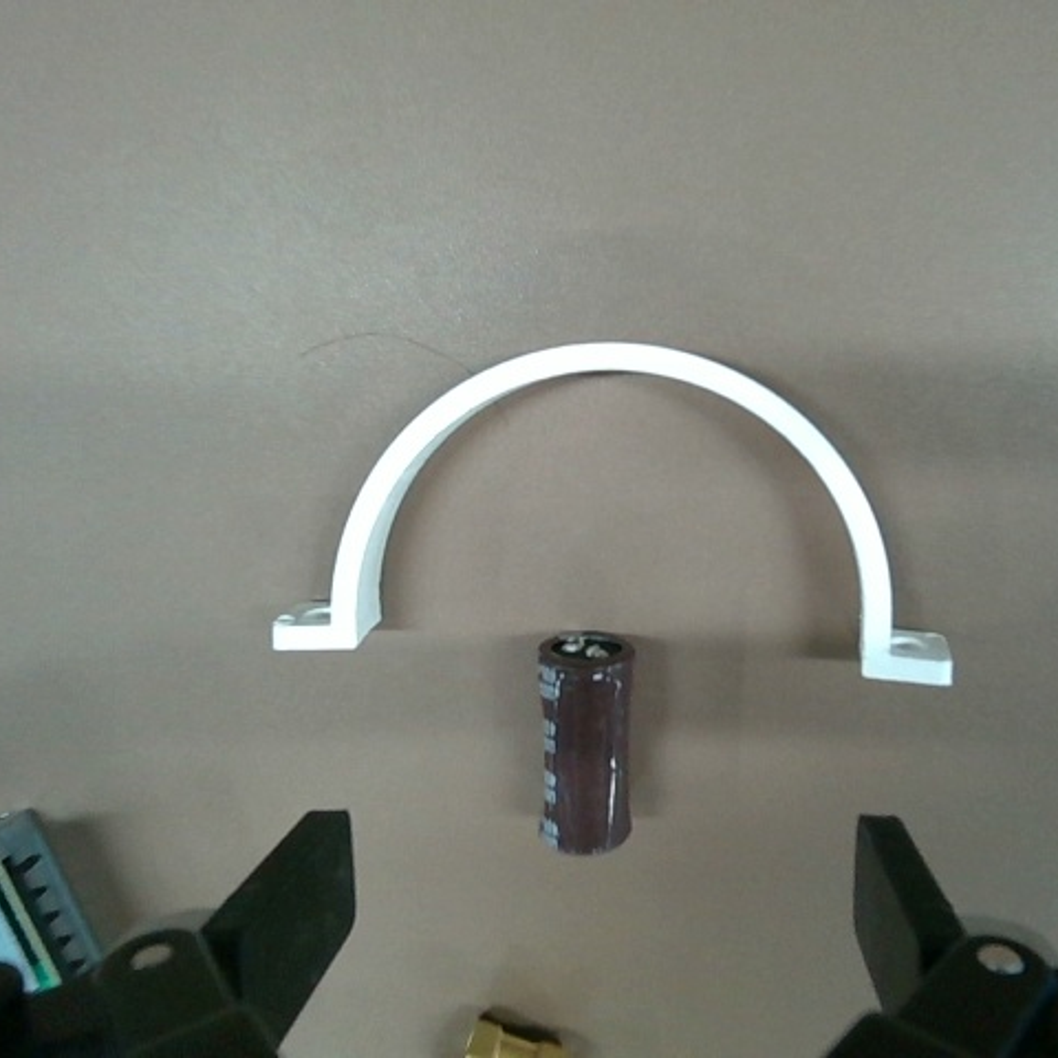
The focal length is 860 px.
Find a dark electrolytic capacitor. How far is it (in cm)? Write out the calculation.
Location: (585, 666)
Opposite edges: (587, 633), (587, 854)
Size in the image = 854 − 633 = 221 px
Real size ≈ 6.6 cm
Depth = focal length × real size / size in the image = 860 × 6.6 / 221 = 25.7 cm
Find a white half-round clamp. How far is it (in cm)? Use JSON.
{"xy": [320, 627], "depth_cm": 24.6}
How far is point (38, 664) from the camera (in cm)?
27.9
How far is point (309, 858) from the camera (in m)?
0.133
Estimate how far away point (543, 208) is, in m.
0.242
